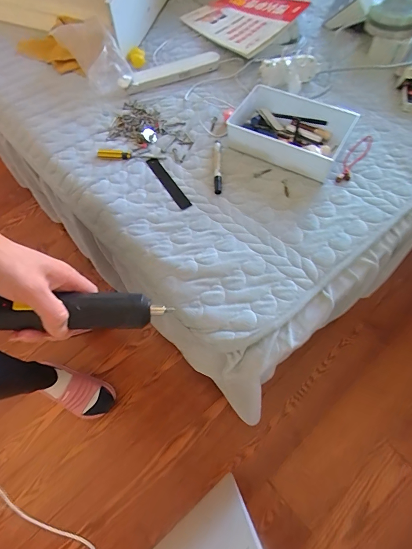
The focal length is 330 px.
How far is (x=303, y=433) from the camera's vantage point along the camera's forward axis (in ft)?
2.897

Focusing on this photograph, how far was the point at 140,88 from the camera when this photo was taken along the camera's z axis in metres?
0.792

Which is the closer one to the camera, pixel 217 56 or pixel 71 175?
pixel 71 175

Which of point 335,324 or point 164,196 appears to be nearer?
point 164,196

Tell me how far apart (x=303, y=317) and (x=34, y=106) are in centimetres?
75.6

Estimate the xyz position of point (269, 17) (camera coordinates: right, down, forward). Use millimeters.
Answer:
(165, -669, 869)

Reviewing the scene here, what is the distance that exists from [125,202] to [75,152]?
0.183m

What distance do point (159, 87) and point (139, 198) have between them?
33.7cm

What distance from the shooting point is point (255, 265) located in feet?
1.856

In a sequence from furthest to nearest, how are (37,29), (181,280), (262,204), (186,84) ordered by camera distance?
(37,29), (186,84), (262,204), (181,280)

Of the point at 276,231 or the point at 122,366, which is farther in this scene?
the point at 122,366

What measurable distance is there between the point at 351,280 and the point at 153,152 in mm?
465

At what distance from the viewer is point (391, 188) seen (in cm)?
63.7

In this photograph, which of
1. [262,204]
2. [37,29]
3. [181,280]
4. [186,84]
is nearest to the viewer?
[181,280]

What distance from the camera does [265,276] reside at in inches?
21.87

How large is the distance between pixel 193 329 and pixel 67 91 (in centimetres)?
64.1

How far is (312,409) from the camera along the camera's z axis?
90.8cm

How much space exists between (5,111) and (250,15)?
0.657 metres

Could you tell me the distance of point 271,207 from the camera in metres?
0.619

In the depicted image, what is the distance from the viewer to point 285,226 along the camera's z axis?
1.976 ft

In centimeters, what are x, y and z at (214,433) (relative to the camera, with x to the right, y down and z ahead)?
(2.3, 42.1, 88.3)

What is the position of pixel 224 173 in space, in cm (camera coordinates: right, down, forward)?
(3.6, -20.2, 66.7)

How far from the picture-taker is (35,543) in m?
0.804
